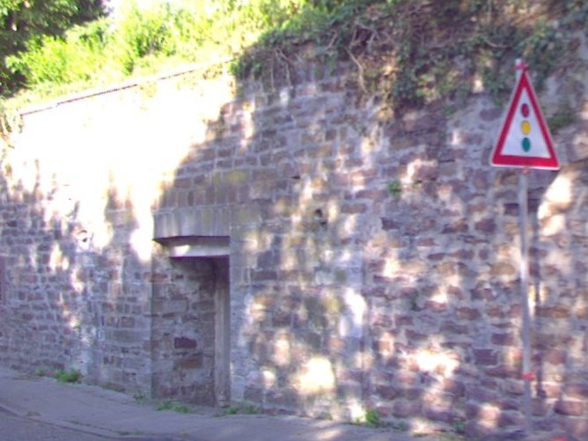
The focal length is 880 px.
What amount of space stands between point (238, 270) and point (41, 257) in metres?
4.63

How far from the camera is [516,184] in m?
6.91

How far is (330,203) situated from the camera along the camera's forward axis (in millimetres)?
8773

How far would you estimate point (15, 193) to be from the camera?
14.1 meters

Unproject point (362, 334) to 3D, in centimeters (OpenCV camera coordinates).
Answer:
(66, 106, 836)

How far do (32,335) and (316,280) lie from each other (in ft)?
20.8

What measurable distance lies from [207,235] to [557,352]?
15.7 ft

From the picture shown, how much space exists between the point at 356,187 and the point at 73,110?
5.45 metres

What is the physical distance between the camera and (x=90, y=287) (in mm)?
12346

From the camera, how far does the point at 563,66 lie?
263 inches

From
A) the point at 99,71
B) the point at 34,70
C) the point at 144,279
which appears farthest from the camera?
the point at 34,70

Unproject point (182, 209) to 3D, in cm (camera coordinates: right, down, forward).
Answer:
(-125, -11, 1066)

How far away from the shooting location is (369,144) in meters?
8.39

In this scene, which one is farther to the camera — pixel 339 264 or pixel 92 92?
pixel 92 92

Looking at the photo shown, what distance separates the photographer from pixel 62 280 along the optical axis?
12.7 metres

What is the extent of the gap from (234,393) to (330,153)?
434 centimetres

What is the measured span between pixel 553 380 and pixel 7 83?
37.4 feet

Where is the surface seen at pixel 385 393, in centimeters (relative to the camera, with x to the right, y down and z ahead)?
(86, 159, 818)

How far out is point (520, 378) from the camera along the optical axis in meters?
7.01

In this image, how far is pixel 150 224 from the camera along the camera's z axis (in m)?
11.3

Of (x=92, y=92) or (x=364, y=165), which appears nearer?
(x=364, y=165)

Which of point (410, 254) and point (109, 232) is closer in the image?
point (410, 254)

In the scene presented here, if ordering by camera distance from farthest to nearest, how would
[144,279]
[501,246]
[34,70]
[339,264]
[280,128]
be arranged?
[34,70], [144,279], [280,128], [339,264], [501,246]
